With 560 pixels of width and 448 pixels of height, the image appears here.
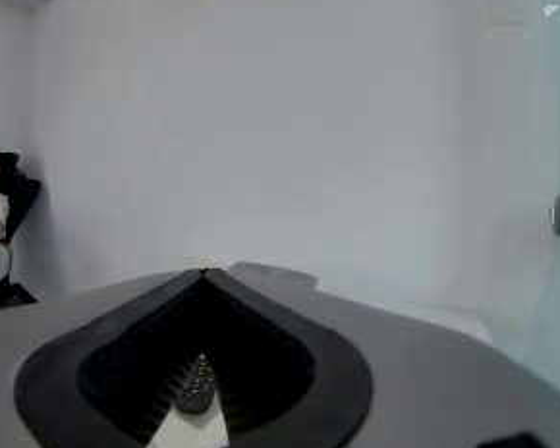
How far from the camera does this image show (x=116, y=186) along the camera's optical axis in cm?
101.9

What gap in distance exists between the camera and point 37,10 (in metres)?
1.052

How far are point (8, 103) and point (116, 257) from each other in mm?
1278

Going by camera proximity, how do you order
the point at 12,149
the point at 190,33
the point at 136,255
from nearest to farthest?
the point at 190,33, the point at 136,255, the point at 12,149

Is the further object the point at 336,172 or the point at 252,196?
the point at 252,196

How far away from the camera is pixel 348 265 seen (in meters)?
0.777

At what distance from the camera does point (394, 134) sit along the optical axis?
67.0 centimetres

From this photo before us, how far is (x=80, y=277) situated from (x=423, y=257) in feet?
4.533

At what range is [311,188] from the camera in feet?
2.512

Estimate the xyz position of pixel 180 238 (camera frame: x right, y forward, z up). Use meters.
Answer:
(-0.322, 0.948, -0.058)

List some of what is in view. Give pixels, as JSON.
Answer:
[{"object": "remote", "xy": [192, 385]}]

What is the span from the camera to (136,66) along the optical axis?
34.41 inches

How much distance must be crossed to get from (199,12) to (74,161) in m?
0.895

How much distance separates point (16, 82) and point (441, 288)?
89.03 inches

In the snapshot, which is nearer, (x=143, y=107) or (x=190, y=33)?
(x=190, y=33)

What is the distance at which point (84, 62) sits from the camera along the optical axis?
0.972 m

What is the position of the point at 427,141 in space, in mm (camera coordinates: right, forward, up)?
(345, 650, 168)

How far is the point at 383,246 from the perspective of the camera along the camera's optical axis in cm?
73.8
